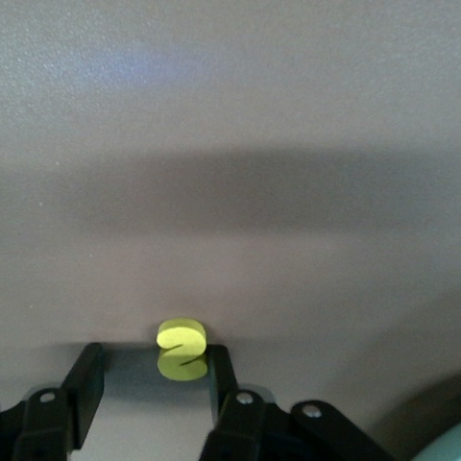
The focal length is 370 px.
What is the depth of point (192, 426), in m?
0.167
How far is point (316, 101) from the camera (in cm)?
12.6
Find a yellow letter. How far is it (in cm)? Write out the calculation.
Pixel: (181, 336)
Edge pixels: (180, 318), (182, 380)
Size in pixels = √((182 - 180)² + (380 - 318)²) = 62 px
True size ≈ 2.6 cm
Depth = focal length × true size / size in pixels = 370 × 2.6 / 62 = 15.5 cm
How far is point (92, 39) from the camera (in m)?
0.123
